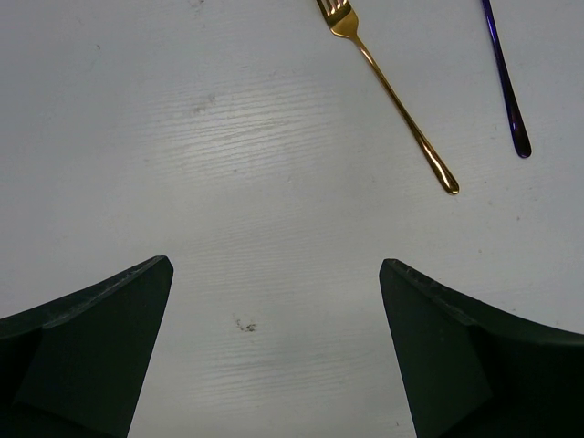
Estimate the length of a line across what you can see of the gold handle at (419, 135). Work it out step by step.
Physical span ≈ 14.9 cm
Endpoints: (358, 36), (456, 194)
Apparent span = √((456 − 358)² + (194 − 36)²) = 186 px
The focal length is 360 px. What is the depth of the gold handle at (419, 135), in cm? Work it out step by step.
Distance from the camera = focal length × physical span ÷ apparent span = 360 × 14.9 ÷ 186 = 28.8 cm
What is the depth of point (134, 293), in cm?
11.6
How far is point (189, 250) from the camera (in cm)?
29.6
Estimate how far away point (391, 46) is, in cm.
28.4
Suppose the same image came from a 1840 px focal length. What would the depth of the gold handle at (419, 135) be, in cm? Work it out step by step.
Distance from the camera = focal length × physical span ÷ apparent span = 1840 × 14.9 ÷ 186 = 147.4 cm
